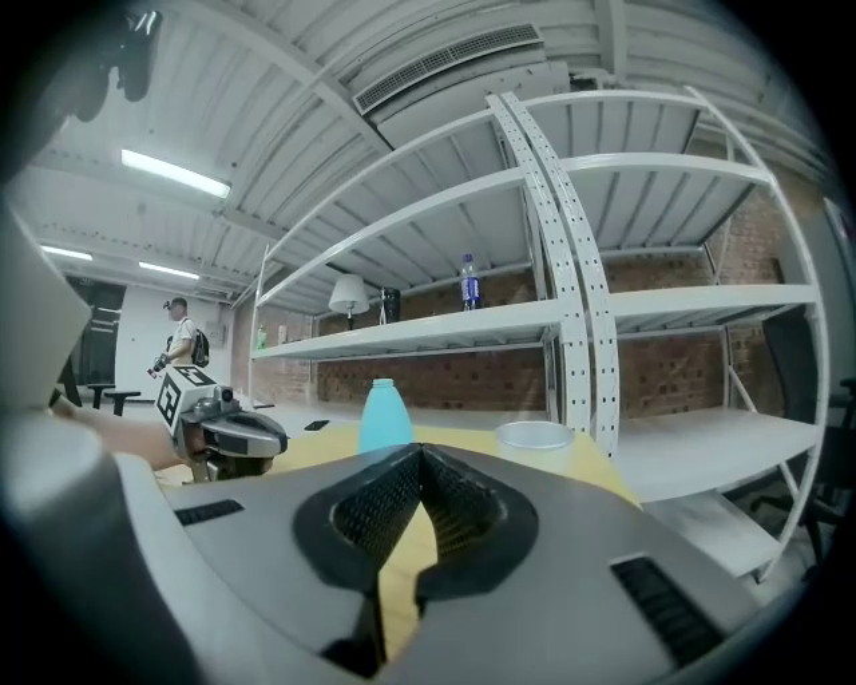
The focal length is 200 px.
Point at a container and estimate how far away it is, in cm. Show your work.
Pixel: (385, 415)
Edges: (361, 417), (406, 408)
Size in the image = √((406 - 361)² + (417 - 408)²) = 46 px
Physical size ≈ 5.6 cm
Distance = focal length · physical size / size in the image = 200 · 5.6 / 46 = 24.3 cm
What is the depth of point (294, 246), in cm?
131.2
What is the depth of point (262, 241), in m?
2.46
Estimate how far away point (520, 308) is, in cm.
42.1
